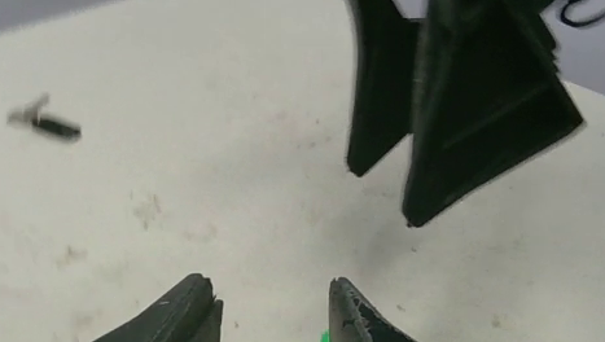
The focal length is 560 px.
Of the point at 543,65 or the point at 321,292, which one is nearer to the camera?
the point at 543,65

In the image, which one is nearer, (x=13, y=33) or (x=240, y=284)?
(x=240, y=284)

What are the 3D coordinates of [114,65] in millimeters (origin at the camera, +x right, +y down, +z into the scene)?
(-201, -112, 605)

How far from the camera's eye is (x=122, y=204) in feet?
1.417

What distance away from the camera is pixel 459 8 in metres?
0.214

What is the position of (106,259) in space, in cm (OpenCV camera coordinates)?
(-13.7, 6.2, 38.3)

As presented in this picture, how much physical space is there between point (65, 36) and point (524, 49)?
564 millimetres

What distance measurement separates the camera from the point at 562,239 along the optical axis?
0.459m

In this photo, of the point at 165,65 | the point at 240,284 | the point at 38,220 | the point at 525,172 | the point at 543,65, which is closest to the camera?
the point at 543,65

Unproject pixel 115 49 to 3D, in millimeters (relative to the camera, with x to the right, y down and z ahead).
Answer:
(-209, -134, 634)

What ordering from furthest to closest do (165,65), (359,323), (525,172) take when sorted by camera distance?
1. (165,65)
2. (525,172)
3. (359,323)

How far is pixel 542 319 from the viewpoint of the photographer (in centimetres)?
38.6

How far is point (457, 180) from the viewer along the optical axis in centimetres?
24.3

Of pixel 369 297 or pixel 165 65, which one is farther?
pixel 165 65

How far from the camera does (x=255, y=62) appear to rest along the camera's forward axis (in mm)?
647

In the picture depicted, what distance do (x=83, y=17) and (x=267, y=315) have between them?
499 millimetres

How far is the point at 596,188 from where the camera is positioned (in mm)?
523

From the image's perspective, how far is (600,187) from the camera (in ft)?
1.726

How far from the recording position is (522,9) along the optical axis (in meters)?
0.213

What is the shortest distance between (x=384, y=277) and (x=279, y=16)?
469mm

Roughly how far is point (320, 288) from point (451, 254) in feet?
0.366

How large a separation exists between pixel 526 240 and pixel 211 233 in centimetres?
25.1
